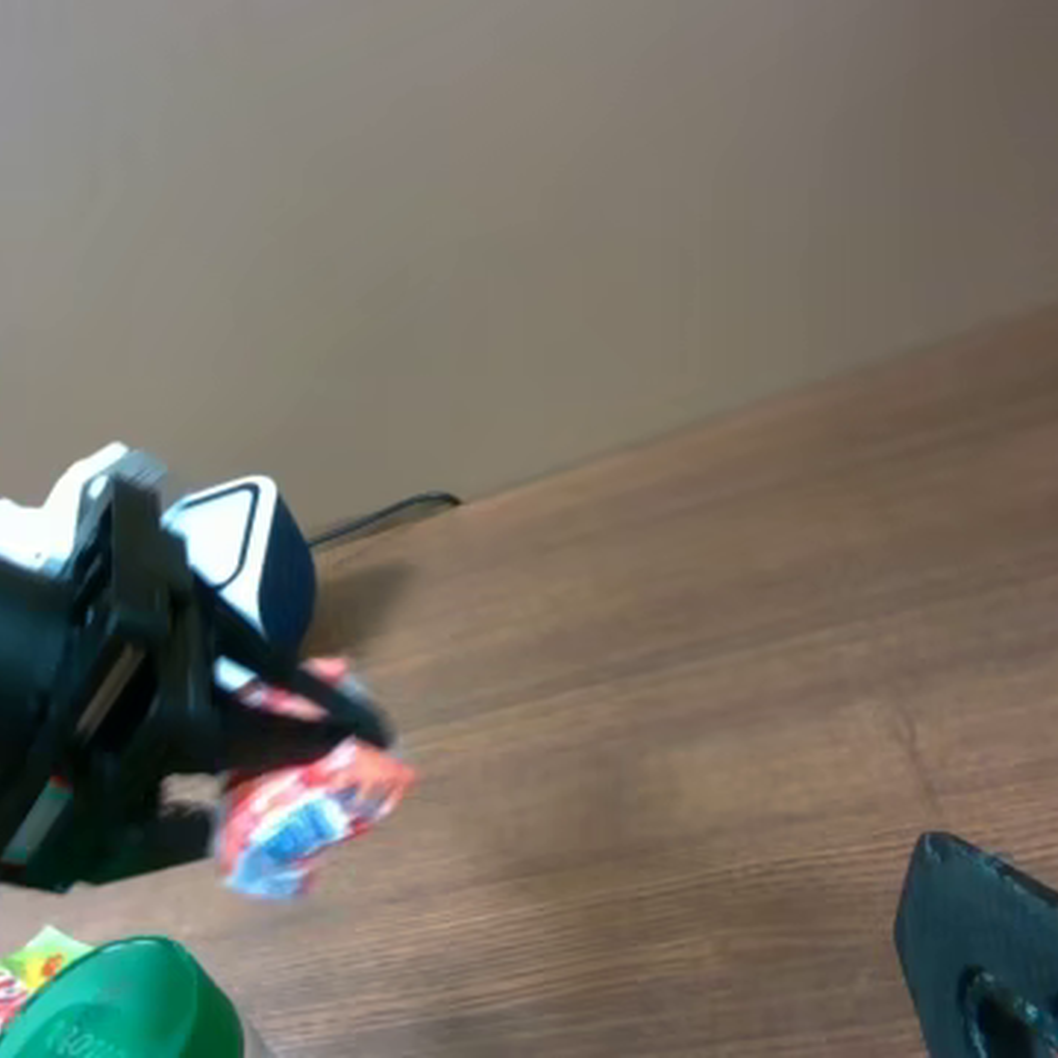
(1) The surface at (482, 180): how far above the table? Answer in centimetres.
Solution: 18.9
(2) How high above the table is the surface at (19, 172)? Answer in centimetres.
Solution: 29.9
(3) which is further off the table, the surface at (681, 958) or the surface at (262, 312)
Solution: surface at (262, 312)
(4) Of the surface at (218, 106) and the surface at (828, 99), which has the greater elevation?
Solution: surface at (218, 106)
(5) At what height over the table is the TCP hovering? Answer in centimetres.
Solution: 18.4
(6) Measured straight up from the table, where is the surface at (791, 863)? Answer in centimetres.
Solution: 0.0
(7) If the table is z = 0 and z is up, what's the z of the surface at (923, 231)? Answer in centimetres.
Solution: 6.9
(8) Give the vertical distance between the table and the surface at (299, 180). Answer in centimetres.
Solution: 23.0
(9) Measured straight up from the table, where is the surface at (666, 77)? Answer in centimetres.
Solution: 20.1
